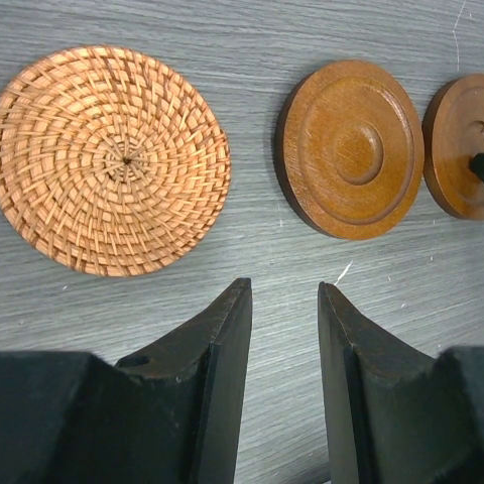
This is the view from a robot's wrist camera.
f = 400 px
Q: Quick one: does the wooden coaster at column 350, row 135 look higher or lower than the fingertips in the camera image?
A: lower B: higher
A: B
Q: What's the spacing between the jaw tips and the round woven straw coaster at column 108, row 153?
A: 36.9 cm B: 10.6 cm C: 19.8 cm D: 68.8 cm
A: B
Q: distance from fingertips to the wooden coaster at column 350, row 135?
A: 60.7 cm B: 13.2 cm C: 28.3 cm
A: B
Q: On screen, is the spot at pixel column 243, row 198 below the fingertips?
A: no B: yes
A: A
